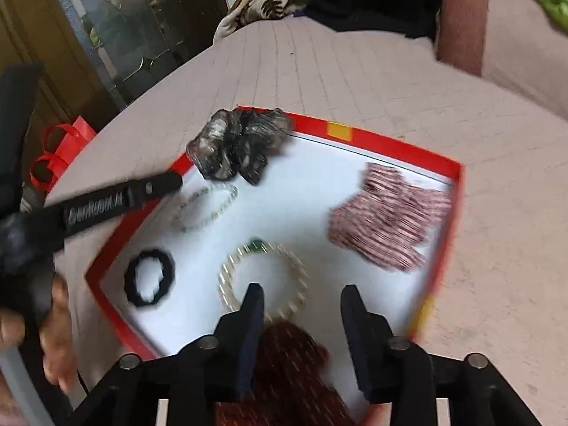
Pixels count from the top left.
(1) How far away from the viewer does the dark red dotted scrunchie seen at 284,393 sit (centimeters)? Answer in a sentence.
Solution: The depth of the dark red dotted scrunchie seen at 284,393 is 12.6 centimeters.
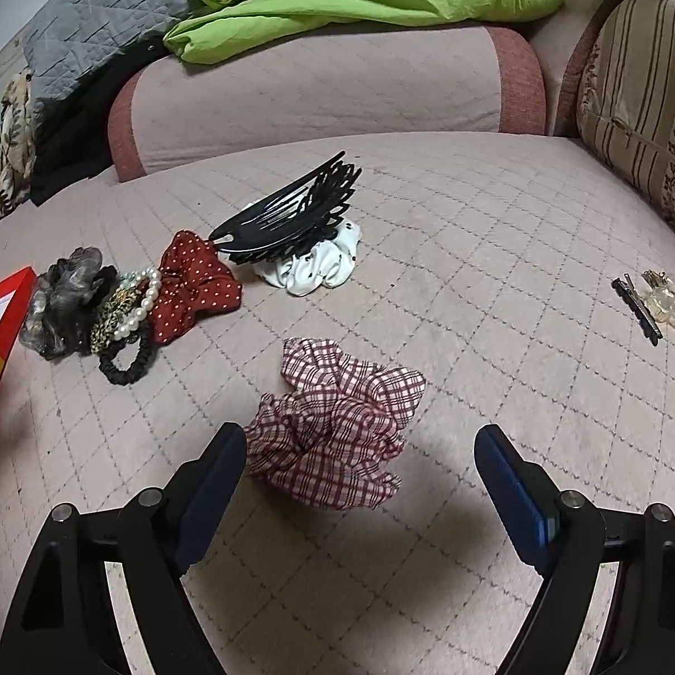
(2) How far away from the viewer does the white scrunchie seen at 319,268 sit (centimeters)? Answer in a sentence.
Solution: The depth of the white scrunchie seen at 319,268 is 23.0 centimeters.
